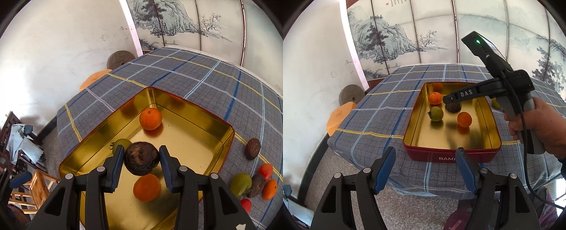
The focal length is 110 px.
**If I'm looking through this camera, how far away is the dark brown fruit at pixel (x=141, y=158)?
A: 95 millimeters
B: 22 millimeters
C: 11 millimeters
D: 46 millimeters**
A

**If I'm looking through this camera, how far away is the point at (x=64, y=52)?
A: 3278 millimeters
B: 923 millimeters
C: 1740 millimeters**
B

**If I'm looking through this camera, how far away is the point at (x=103, y=59)?
A: 1320 millimeters
B: 896 millimeters
C: 1945 millimeters
D: 608 millimeters**
A

**If I'm looking through this camera, how far away is the point at (x=63, y=65)?
A: 476 millimeters
B: 224 millimeters
C: 1014 millimeters
D: 2158 millimeters**
C

**If I'm looking through this camera, how far away is the point at (x=226, y=85)?
A: 133 millimeters
B: 224 millimeters**
B

**If I'm looking through this camera, how far away is the point at (x=115, y=45)?
A: 1287 millimeters
B: 2418 millimeters**
A

**Judge whether the point at (x=77, y=107) lies more than 100 millimeters away from the camera.
A: Yes
B: No**
A

